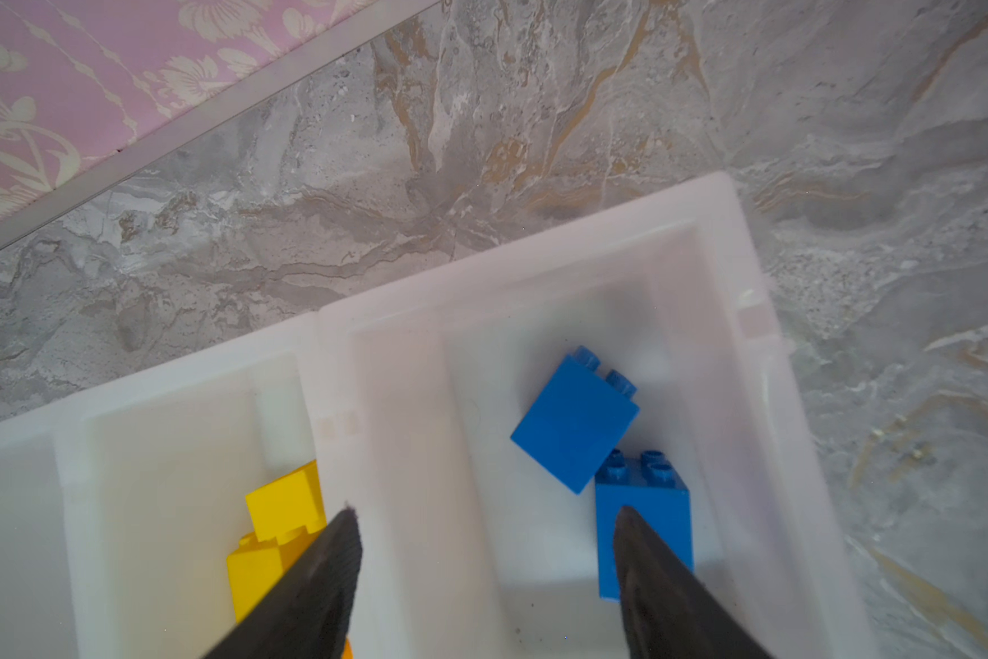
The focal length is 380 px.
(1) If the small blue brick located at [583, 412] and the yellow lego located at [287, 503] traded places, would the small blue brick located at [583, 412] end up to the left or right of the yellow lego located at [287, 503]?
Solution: Left
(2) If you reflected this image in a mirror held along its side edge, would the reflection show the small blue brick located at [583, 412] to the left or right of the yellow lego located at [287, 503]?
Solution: Left
